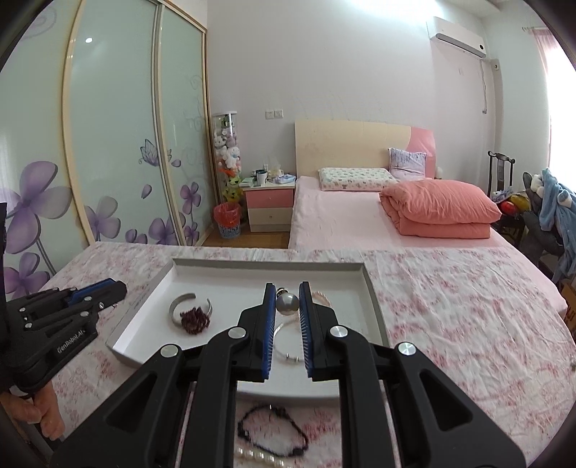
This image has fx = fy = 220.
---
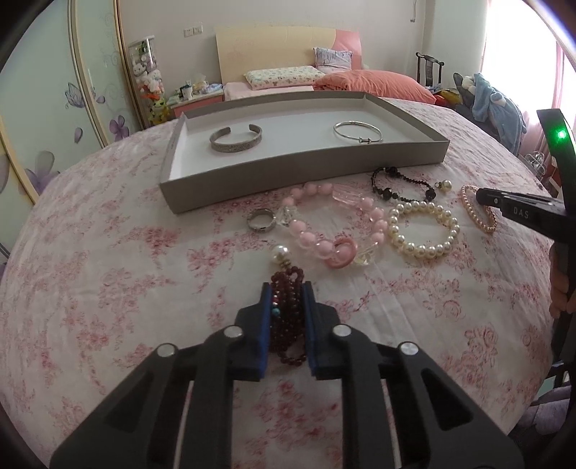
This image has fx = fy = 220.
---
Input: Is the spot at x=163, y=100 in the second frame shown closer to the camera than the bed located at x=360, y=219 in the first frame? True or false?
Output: False
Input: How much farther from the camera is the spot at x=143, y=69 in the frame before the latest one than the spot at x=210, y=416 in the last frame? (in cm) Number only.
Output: 88.8
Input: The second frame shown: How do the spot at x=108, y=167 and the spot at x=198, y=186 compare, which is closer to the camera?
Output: spot at x=198, y=186
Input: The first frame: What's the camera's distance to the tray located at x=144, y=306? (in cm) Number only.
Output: 26.8
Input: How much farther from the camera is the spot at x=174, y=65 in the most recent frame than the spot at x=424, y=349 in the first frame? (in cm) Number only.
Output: 119.3
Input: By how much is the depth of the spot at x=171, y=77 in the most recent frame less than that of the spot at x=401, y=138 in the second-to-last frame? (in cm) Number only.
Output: 39.0
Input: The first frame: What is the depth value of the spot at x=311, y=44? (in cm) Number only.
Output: 158.4
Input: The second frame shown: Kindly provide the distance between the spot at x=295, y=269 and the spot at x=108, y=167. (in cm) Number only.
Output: 34.9
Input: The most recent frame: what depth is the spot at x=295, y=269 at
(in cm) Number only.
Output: 13.1
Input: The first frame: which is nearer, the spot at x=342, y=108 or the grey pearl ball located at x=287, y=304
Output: grey pearl ball located at x=287, y=304
